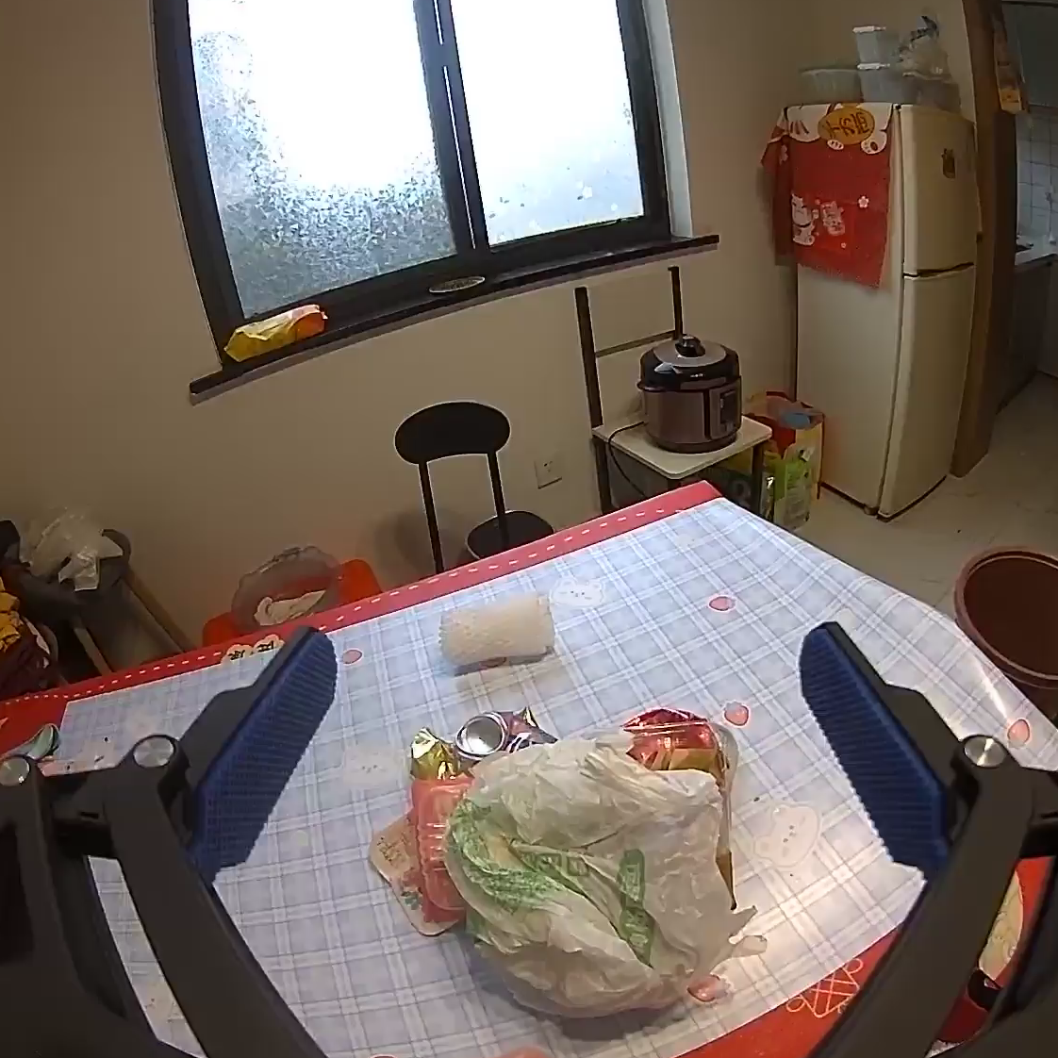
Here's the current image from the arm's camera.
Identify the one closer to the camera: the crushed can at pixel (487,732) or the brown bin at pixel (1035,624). the crushed can
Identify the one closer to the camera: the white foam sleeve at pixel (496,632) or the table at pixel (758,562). the white foam sleeve
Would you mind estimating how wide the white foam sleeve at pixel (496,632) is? Somewhere near 72 mm.
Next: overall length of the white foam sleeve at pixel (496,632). Somewhere around 124 mm.
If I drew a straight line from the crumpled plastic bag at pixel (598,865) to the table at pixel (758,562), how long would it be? ~484 mm
